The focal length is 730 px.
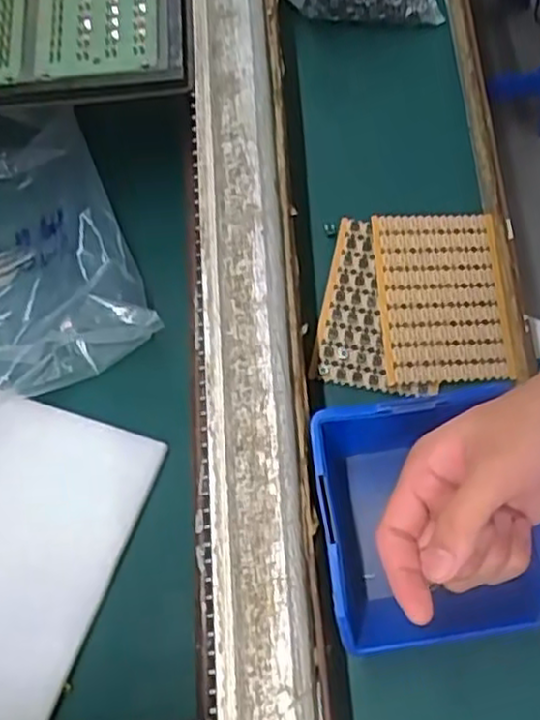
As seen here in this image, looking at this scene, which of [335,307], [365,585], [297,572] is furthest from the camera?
[335,307]

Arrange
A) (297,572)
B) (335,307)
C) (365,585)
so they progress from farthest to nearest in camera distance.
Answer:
(335,307)
(365,585)
(297,572)

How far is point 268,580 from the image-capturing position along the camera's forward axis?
38.1 centimetres

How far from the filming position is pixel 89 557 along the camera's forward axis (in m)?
0.512

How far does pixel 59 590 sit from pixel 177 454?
12.0 cm

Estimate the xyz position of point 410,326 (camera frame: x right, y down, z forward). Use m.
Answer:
(0.095, -0.022, 0.482)

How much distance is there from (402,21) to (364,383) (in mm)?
305

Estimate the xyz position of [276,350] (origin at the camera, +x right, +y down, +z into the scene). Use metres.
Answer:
(0.005, -0.005, 0.427)

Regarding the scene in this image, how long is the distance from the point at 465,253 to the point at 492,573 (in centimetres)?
24.0

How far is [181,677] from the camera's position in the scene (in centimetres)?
48.4

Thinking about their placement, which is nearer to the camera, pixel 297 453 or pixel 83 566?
pixel 297 453

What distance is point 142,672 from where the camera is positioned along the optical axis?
48.6cm

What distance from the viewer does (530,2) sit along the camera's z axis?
139.9 cm

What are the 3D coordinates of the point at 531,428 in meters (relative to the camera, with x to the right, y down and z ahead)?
(0.121, 0.032, 0.322)

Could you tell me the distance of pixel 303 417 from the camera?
0.419m

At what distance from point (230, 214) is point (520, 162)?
103.0 centimetres

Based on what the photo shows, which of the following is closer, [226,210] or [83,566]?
[226,210]

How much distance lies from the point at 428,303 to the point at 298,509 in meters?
0.176

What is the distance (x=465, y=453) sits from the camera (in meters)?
0.327

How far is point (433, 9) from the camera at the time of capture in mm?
584

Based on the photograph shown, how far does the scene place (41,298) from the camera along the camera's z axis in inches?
22.71

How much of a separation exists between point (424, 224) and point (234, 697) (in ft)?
1.069

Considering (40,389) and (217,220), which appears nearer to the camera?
(217,220)
